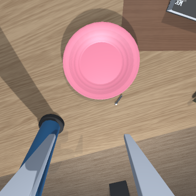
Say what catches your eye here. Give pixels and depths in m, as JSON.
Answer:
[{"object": "bolt", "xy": [116, 103], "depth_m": 0.423}, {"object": "plate", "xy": [101, 60], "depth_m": 0.348}]

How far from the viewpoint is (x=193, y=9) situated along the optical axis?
279mm

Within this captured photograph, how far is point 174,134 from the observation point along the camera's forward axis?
177.0cm

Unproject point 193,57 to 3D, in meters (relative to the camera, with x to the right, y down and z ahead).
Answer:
(0.281, -0.120, 0.362)

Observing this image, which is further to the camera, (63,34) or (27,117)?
(27,117)

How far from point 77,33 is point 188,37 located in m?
0.298

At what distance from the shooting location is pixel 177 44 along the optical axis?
0.341m

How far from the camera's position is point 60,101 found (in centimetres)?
41.3

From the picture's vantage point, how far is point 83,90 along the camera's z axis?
1.235 ft

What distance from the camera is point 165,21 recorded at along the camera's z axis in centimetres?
31.1

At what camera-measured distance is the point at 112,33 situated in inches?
12.06

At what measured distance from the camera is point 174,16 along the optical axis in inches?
12.10

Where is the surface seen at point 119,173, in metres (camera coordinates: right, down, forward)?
(0.390, 1.372, 2.214)

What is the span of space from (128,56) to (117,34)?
0.221 feet

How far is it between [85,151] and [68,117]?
8.06 inches

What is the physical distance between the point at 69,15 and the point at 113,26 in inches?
4.34
